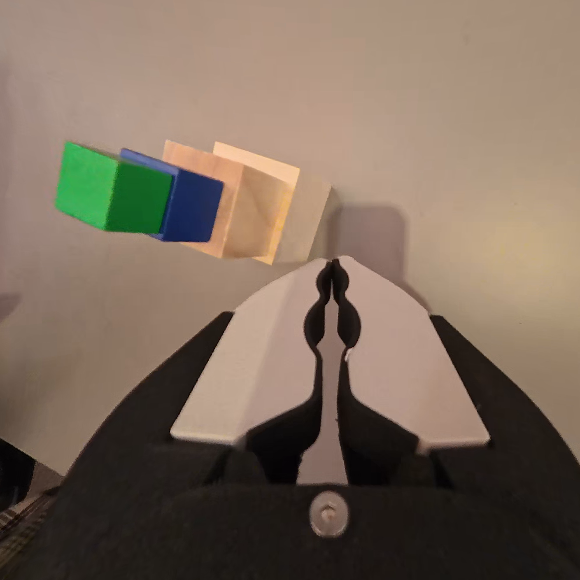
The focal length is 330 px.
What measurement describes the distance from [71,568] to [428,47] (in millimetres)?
236

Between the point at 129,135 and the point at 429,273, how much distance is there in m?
0.240

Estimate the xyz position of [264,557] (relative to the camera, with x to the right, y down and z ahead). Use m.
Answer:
(-0.003, 0.036, 0.046)

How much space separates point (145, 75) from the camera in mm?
252

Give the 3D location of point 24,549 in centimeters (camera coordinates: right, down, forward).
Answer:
(-26.9, 26.9, 38.9)

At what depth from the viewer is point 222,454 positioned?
0.063m

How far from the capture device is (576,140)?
0.485ft

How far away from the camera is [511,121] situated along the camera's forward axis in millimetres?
159

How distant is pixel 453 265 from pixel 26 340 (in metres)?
0.379

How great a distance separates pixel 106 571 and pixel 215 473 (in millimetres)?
18

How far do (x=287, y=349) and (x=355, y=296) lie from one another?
3.0 centimetres

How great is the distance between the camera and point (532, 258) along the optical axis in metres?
0.162

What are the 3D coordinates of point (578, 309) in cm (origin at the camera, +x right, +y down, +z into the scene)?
(15.3, 1.0, 15.6)

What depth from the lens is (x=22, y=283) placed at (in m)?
0.338

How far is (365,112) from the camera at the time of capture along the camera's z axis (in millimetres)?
190

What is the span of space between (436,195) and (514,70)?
0.072 metres

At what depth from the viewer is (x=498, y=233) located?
16.8 cm

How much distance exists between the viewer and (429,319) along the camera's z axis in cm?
9.0
